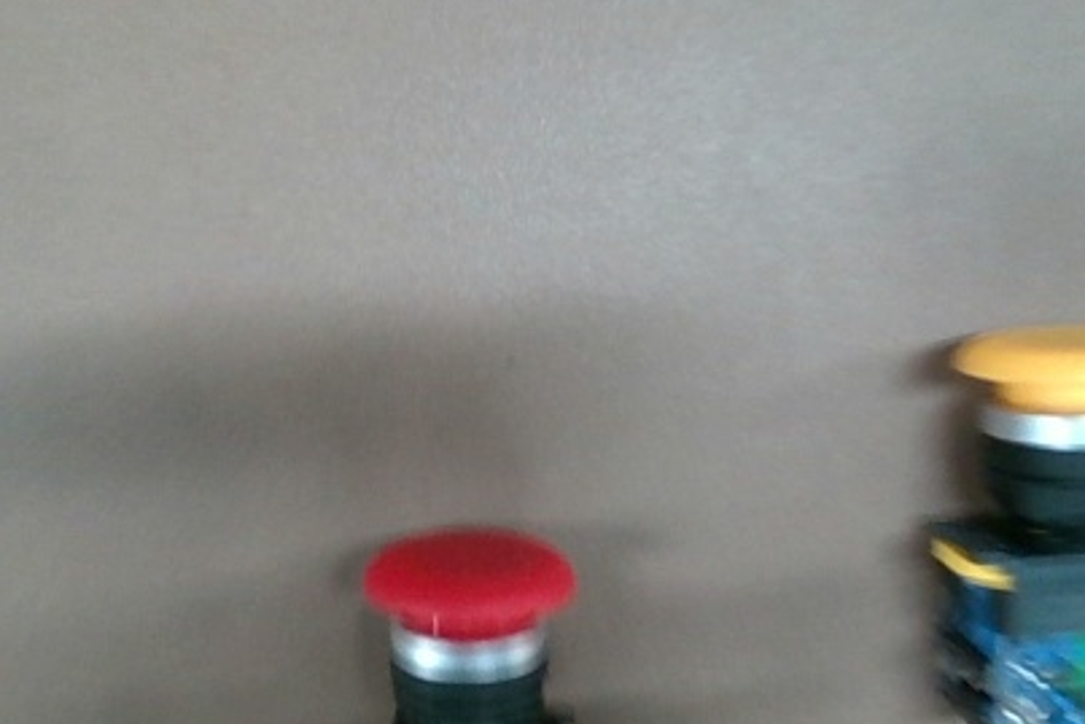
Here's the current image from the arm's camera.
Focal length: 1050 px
As the crow flies, the yellow-capped pushbutton at (x=1064, y=370) to the red button at (x=461, y=585) is 11 cm.
Width-wise, the red button at (x=461, y=585) comes in at 4 cm.
